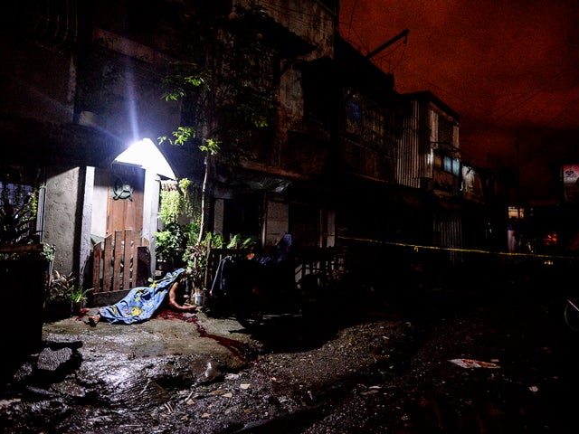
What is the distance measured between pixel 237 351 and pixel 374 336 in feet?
10.9

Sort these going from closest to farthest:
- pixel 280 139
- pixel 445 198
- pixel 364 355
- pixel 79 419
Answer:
1. pixel 79 419
2. pixel 364 355
3. pixel 280 139
4. pixel 445 198

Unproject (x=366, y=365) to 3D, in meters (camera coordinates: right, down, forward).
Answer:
(1.42, 2.73, 6.10)

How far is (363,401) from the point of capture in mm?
4581

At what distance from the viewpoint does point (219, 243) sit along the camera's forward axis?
404 inches

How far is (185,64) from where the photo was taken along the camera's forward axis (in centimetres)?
828

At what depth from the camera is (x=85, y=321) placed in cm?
738

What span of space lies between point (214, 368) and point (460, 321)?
734 centimetres

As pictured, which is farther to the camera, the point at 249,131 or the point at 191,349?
the point at 249,131

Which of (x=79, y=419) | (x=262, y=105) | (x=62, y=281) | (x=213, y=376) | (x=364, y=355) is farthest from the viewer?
(x=262, y=105)

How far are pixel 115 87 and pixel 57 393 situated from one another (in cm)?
757

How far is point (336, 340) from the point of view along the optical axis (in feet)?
24.3

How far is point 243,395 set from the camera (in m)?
4.78

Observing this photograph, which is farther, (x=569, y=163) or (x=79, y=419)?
(x=569, y=163)

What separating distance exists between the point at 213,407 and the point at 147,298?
16.3ft

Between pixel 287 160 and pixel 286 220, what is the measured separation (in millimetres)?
2508

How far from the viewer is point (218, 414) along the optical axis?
14.0ft

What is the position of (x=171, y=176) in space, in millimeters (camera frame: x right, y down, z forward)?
(-3717, -1269, 10587)

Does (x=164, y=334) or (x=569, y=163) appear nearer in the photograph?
(x=164, y=334)

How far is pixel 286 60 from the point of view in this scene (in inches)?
541

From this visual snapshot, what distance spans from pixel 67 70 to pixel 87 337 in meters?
6.30

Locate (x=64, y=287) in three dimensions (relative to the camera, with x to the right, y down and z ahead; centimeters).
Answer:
(-519, 162, 780)

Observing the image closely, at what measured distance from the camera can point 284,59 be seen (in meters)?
13.7
